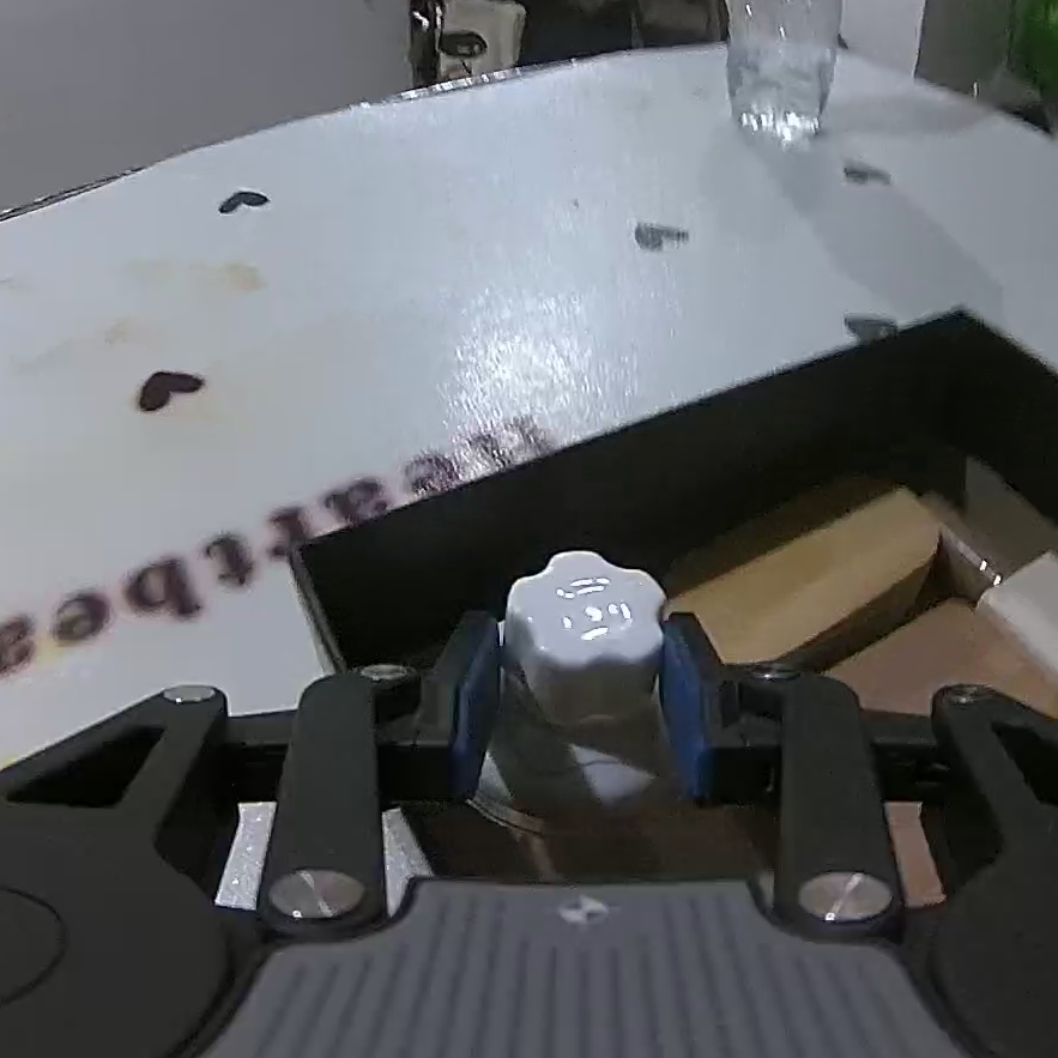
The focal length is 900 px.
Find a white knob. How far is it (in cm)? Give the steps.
Position in the image: (585, 620)
Opposite edges: (578, 723), (587, 553)
Size in pixels = sqrt((587 - 578)^2 + (723 - 553)^2) = 170 px
Physical size ≈ 2.8 cm
Depth = focal length * physical size / size in pixels = 900 * 2.8 / 170 = 14.8 cm
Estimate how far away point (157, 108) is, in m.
0.973
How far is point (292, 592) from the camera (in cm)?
24.5
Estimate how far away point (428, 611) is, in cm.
19.4
